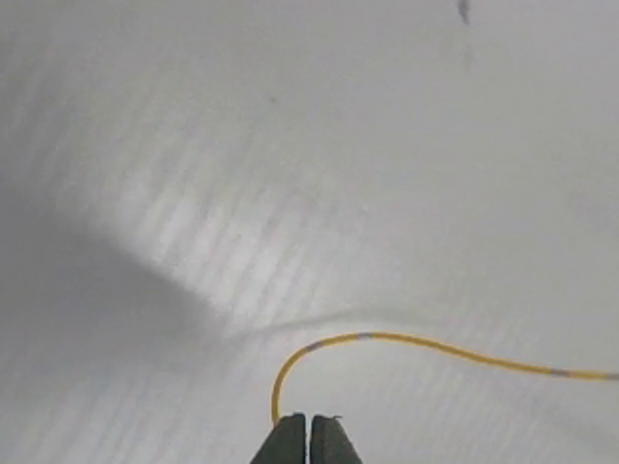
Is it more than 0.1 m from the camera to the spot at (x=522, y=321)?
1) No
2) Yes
2
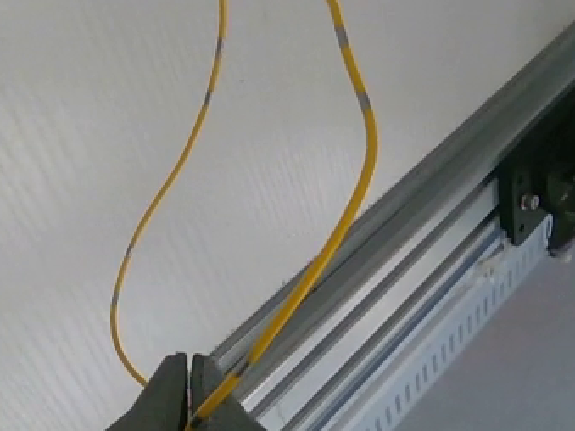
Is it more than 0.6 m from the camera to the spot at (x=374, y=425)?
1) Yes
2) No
2
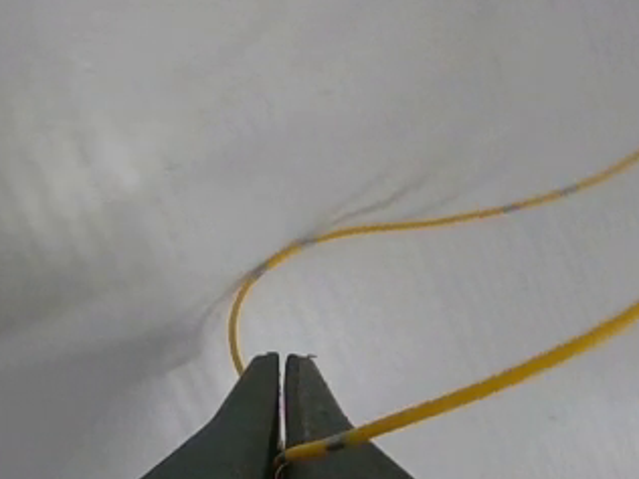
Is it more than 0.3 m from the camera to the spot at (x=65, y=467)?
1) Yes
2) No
2
